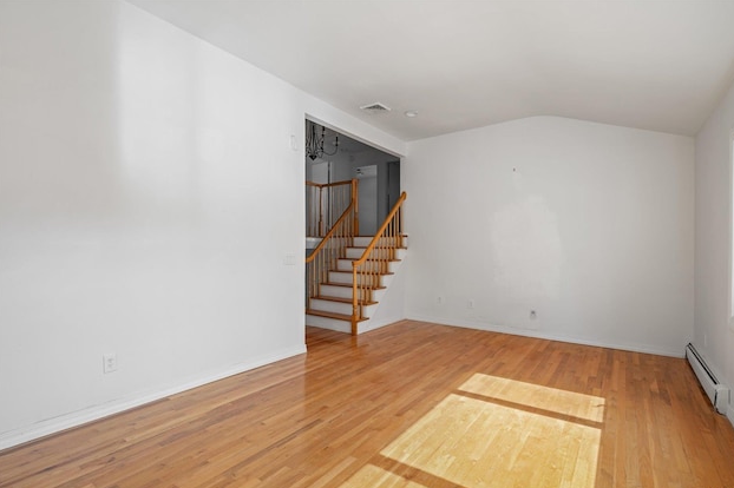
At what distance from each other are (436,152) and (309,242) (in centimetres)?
263

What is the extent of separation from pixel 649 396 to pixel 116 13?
5.02 meters

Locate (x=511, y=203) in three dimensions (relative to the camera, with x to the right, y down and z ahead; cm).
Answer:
(204, -57, 547)

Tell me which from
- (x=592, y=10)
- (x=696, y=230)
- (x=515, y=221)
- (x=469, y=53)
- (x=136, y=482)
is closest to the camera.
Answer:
(x=136, y=482)

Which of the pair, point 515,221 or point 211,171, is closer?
point 211,171

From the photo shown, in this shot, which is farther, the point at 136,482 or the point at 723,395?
the point at 723,395

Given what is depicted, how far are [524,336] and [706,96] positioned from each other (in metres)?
3.31

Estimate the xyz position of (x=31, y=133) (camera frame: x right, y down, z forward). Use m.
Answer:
(-2.07, -0.68, 2.43)

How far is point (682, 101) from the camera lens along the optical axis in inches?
134

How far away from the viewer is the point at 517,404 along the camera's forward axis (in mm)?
2948

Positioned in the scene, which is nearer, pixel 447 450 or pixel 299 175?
pixel 447 450

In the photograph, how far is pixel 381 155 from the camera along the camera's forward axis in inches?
354

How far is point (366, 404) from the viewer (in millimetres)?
2928

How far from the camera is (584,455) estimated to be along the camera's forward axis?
222cm

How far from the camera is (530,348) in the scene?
4.66m

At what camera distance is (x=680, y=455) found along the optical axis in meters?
2.23

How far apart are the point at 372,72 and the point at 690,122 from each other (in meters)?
3.19

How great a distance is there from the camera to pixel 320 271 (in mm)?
6348

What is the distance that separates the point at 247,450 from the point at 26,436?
54.0 inches

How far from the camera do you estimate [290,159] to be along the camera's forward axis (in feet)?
13.9

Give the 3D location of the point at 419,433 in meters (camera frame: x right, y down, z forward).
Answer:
(0.34, 1.22, 2.48)

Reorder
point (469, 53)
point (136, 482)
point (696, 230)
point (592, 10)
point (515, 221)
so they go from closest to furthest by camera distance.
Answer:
point (136, 482)
point (592, 10)
point (469, 53)
point (696, 230)
point (515, 221)

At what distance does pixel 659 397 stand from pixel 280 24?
4232 mm
